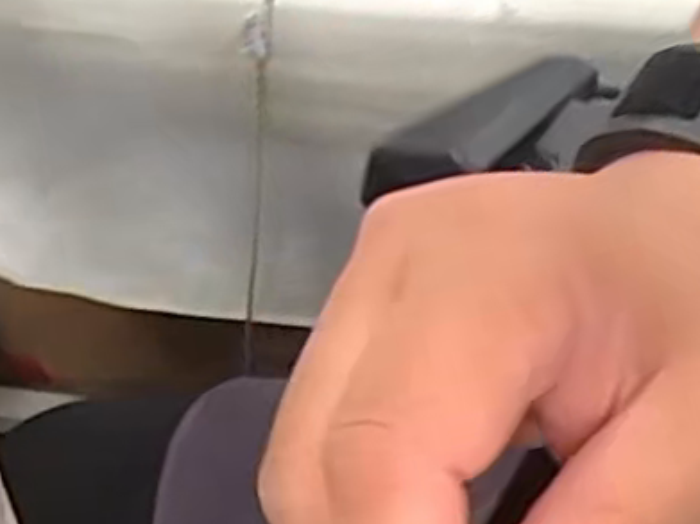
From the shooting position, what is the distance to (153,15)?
1.783 ft

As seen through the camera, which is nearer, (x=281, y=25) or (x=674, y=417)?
(x=674, y=417)

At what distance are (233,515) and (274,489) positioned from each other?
11.97 inches

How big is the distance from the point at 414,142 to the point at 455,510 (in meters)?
0.121

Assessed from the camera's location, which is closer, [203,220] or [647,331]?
[647,331]

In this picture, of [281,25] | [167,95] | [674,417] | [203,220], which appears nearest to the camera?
[674,417]

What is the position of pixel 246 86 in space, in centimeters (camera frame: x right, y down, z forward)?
(-5.1, -8.6, 55.2)

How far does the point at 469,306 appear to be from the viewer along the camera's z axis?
6.45 inches

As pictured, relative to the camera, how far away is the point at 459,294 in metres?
0.166

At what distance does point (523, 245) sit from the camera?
0.171 metres

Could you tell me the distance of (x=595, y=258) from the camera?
17.5 cm

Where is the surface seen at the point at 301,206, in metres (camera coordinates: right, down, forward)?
(-0.028, -0.032, 0.660)

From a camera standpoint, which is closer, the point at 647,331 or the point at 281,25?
the point at 647,331

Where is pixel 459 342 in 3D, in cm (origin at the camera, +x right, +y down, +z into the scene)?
(1.5, 1.1, 16.1)

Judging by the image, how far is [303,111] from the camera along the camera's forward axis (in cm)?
56.3

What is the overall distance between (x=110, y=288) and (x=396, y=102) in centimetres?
25.0

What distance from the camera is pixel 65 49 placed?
1.838 feet

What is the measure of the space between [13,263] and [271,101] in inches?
8.95

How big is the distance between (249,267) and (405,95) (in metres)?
0.192

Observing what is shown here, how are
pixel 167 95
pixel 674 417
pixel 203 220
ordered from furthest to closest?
1. pixel 203 220
2. pixel 167 95
3. pixel 674 417

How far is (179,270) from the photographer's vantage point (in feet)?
2.297

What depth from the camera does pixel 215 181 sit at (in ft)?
2.123

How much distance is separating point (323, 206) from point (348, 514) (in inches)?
20.03
